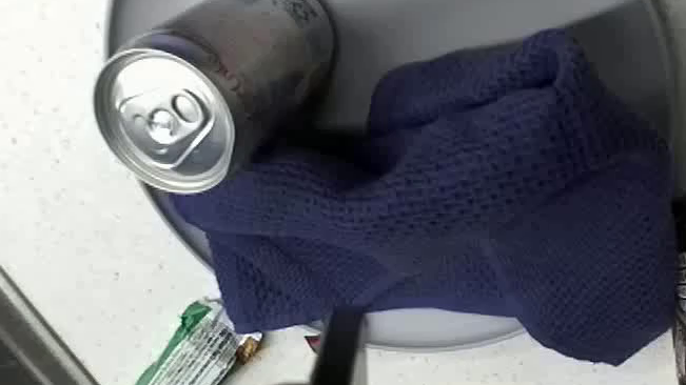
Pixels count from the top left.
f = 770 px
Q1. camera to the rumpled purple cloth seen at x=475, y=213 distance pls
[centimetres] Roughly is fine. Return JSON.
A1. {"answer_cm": 27}

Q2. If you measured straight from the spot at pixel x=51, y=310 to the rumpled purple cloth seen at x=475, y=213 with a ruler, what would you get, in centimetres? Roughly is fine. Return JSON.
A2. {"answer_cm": 34}

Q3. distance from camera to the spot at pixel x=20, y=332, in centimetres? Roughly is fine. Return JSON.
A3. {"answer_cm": 53}

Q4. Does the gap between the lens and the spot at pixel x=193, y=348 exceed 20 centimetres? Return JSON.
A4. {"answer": true}

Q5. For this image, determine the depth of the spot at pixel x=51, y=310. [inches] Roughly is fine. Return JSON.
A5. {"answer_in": 20}

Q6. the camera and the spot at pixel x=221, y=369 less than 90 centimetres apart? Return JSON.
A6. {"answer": true}

